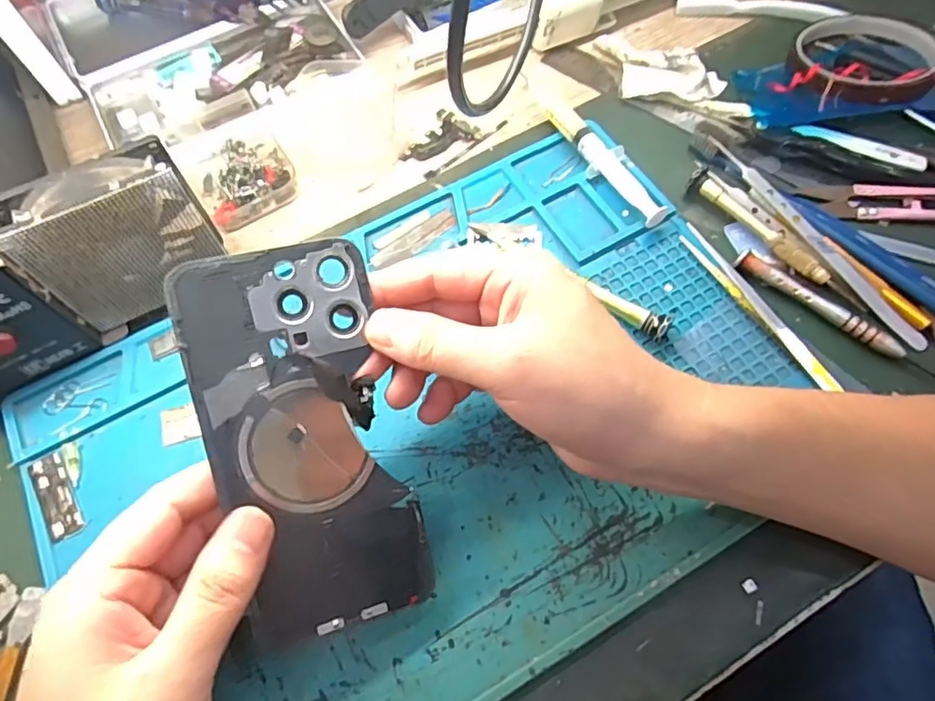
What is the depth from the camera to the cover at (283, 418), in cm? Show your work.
Edges: (257, 251), (353, 620)
Real size across the view ≈ 15.2 cm
Size in the image = √((353 - 257)² + (620 - 251)²) = 381 px
Focal length ≈ 580 px
Distance from the camera = focal length · real size / size in the image = 580 · 15.2 / 381 = 23.1 cm
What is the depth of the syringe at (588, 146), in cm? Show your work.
Edges: (527, 73), (661, 222)
Real size across the view ≈ 12.6 cm
Size in the image = √((661 - 527)² + (222 - 73)²) = 200 px
Distance from the camera = focal length · real size / size in the image = 580 · 12.6 / 200 = 36.5 cm
